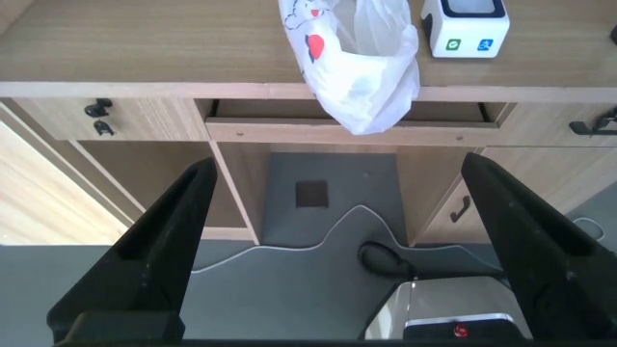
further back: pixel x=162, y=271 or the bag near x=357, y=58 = the bag near x=357, y=58
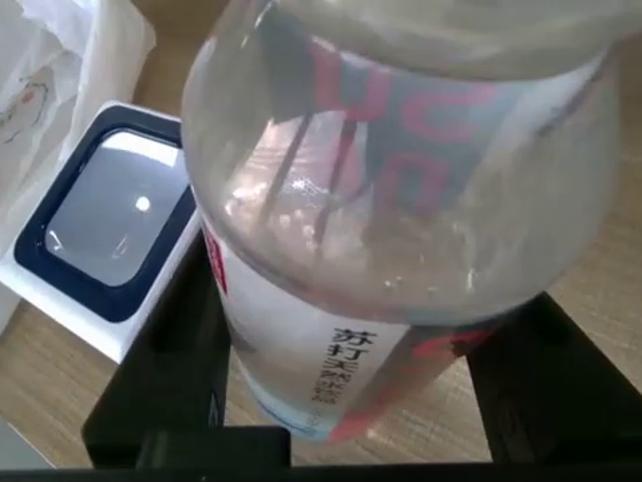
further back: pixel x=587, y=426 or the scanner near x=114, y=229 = the scanner near x=114, y=229
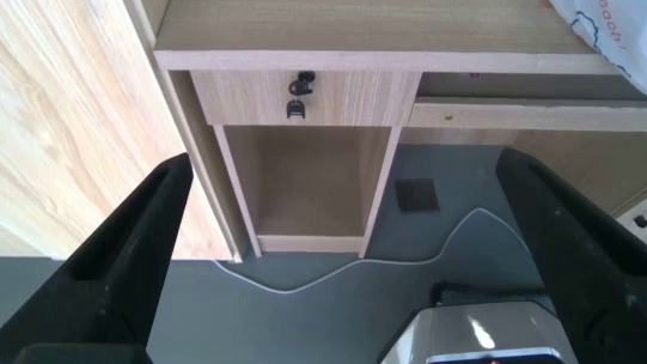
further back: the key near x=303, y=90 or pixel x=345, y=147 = pixel x=345, y=147
